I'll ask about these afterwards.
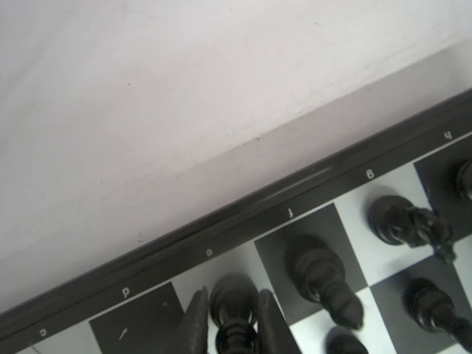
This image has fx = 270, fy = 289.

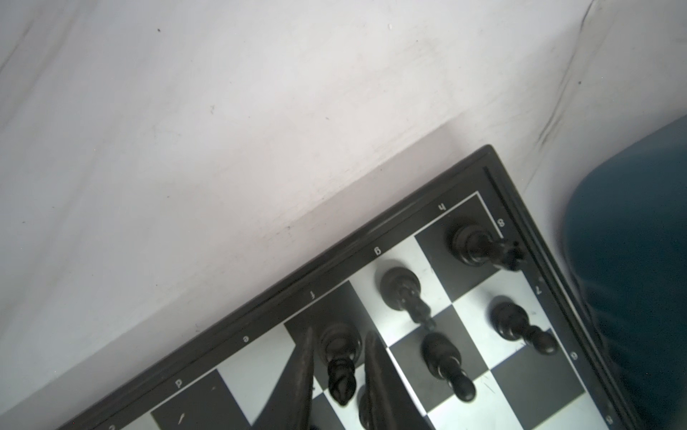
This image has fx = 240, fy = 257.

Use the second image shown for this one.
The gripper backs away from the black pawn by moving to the left.
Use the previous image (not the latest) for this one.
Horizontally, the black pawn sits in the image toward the right.
